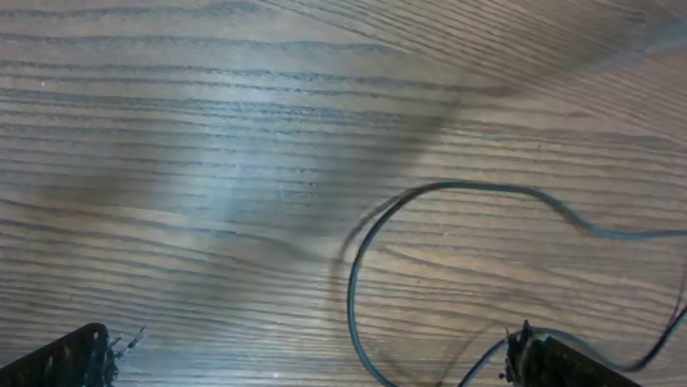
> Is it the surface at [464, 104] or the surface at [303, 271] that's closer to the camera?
the surface at [303, 271]
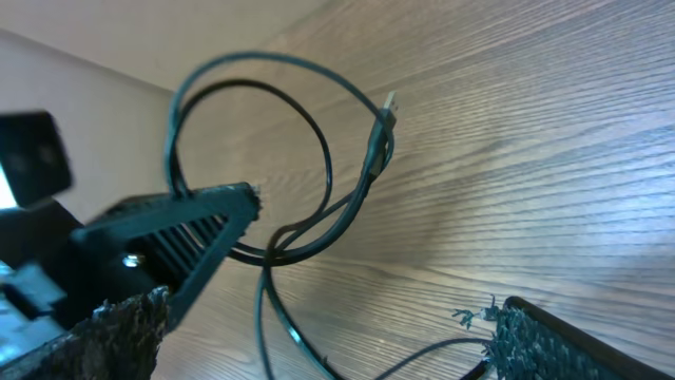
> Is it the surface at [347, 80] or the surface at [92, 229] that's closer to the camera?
the surface at [92, 229]
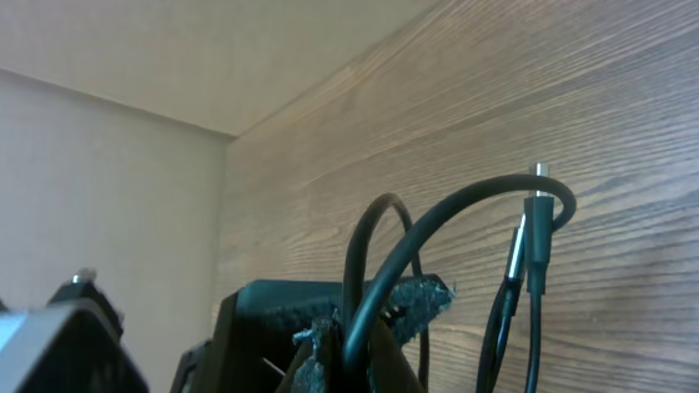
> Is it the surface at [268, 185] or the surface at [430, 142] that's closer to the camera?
the surface at [430, 142]
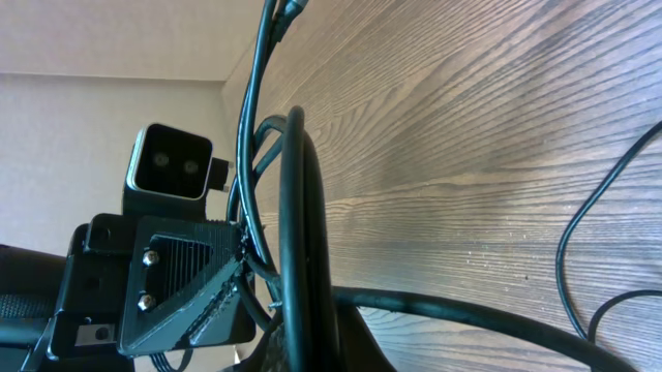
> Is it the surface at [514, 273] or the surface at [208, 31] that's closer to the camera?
the surface at [514, 273]
